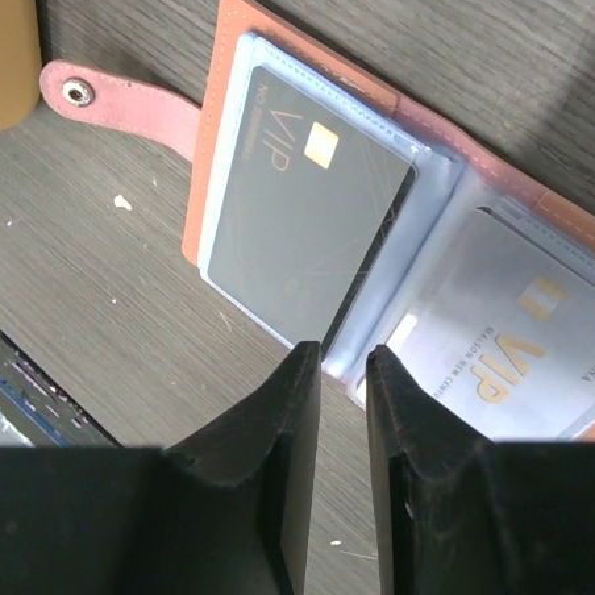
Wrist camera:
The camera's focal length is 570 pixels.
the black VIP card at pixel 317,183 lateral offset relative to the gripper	Left: 0.006 m.
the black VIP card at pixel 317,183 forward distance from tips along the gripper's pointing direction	0.043 m.
